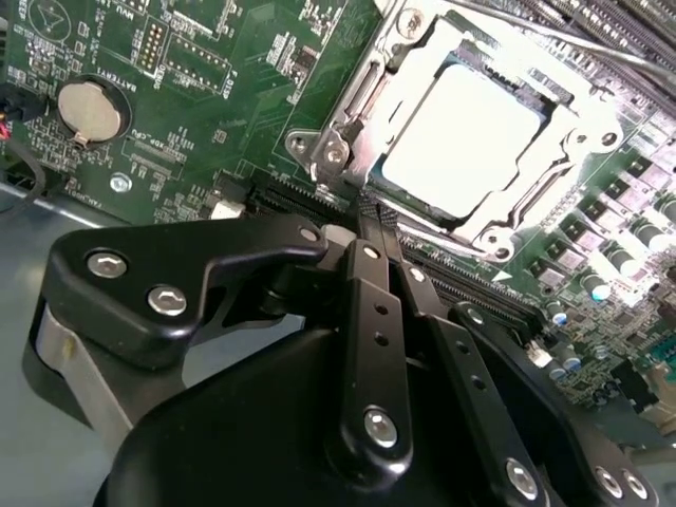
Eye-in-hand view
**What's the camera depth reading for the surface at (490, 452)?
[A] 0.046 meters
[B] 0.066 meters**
[B]

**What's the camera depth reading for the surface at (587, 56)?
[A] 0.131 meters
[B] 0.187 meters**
[A]

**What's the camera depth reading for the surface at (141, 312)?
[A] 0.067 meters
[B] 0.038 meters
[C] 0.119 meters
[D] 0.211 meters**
[A]

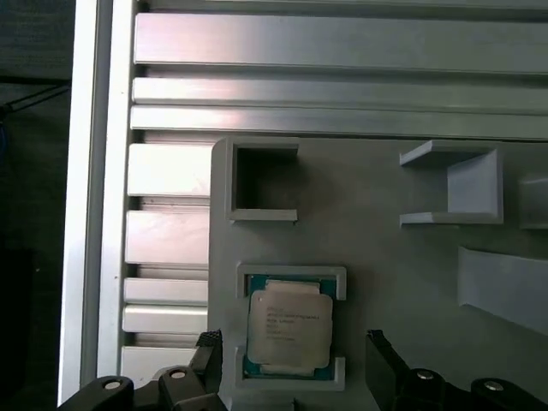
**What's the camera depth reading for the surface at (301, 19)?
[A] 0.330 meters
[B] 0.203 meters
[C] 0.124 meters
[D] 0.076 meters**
[B]

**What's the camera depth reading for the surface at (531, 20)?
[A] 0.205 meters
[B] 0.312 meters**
[A]

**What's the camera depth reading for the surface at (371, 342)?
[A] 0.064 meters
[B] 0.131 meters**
[B]

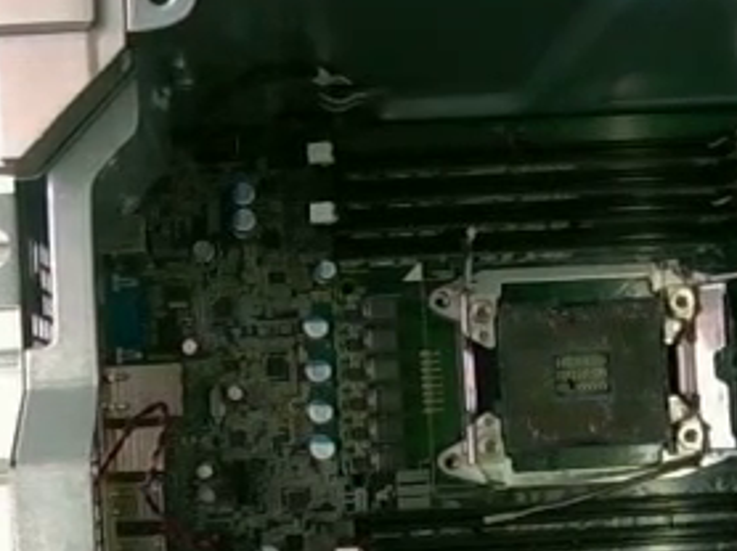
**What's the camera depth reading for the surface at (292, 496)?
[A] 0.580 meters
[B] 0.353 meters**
[B]

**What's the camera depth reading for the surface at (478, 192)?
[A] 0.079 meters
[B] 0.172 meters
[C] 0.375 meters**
[C]

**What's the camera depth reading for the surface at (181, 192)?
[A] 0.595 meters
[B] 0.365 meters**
[B]

